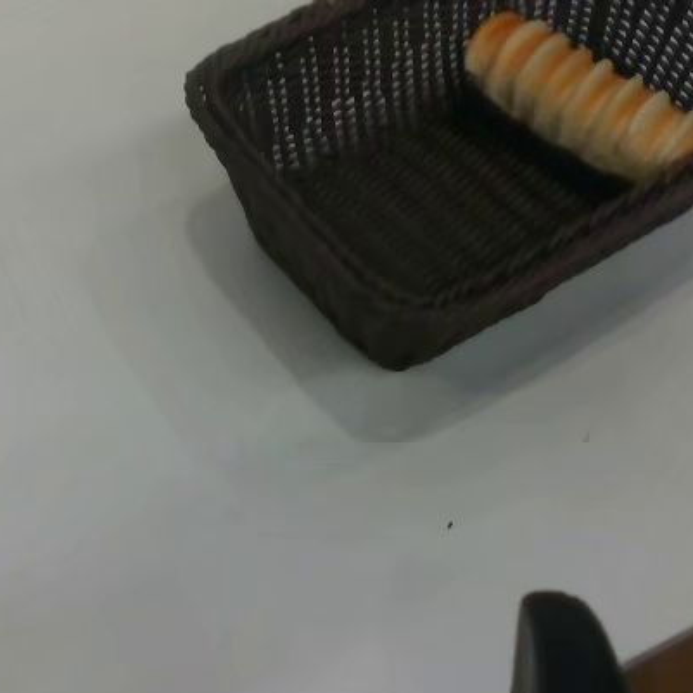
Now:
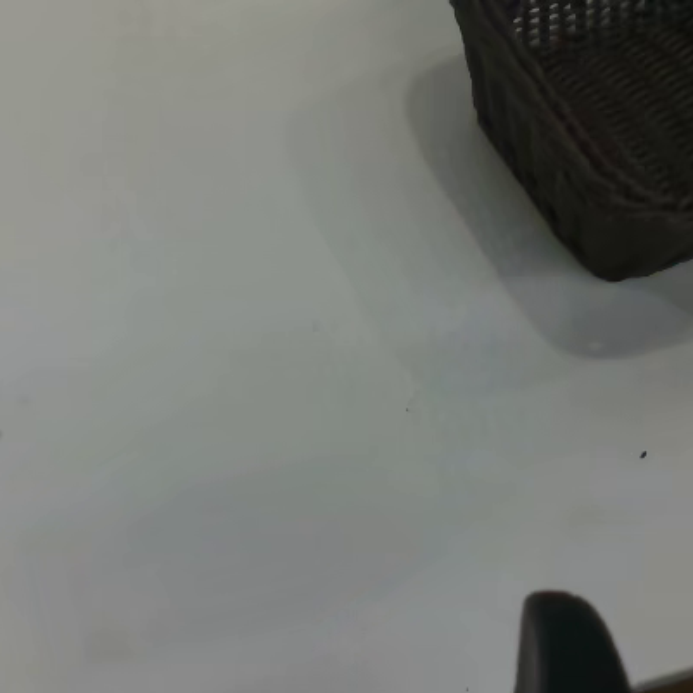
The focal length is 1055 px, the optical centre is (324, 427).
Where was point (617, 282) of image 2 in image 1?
[403, 371]
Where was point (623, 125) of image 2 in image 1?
[385, 229]
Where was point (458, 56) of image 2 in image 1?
[227, 185]
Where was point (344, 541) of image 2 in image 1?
[186, 656]
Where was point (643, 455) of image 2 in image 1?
[449, 525]
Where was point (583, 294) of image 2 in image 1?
[374, 386]
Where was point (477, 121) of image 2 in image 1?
[255, 240]
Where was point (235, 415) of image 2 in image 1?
[63, 551]
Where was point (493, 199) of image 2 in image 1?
[280, 310]
